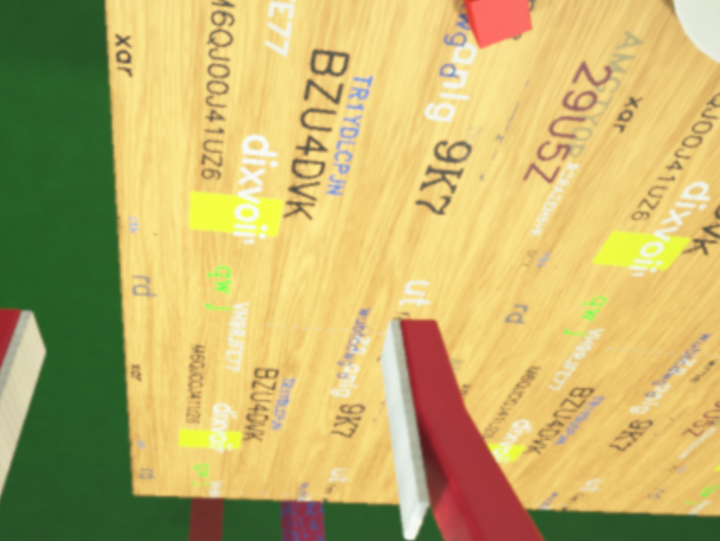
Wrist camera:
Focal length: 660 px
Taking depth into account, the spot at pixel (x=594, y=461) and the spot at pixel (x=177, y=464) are 410 mm apart.
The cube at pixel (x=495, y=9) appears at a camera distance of 304 mm.
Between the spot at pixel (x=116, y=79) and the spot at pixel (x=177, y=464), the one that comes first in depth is the spot at pixel (x=116, y=79).
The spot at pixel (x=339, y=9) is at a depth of 319 mm.
